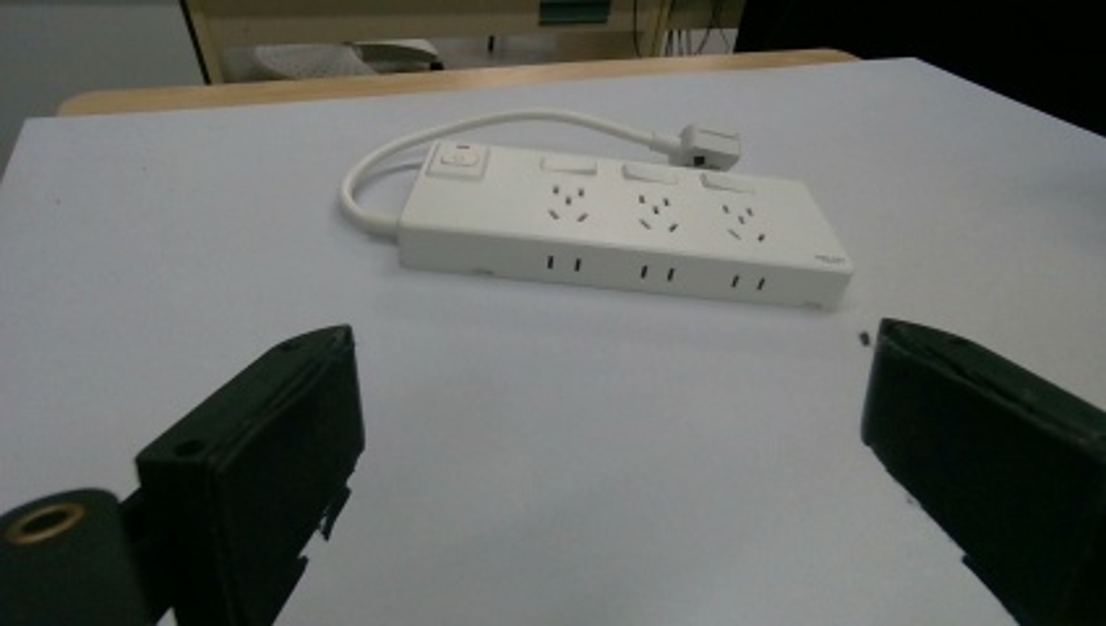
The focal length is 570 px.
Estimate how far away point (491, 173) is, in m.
0.293
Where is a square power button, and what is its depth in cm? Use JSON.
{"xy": [457, 163], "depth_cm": 29.2}
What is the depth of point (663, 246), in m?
0.261
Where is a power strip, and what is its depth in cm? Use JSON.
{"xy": [517, 215], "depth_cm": 26.7}
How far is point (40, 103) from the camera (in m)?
1.144
